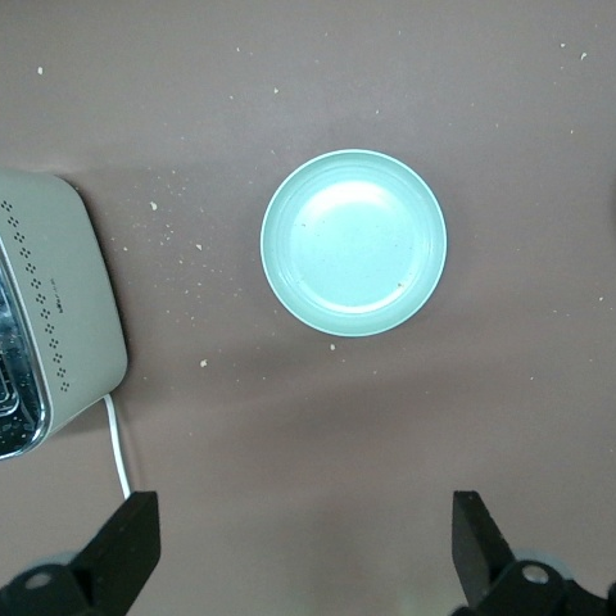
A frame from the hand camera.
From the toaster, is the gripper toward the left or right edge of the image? right
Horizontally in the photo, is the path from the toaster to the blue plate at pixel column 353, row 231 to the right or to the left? right
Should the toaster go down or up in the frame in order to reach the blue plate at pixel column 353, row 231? up
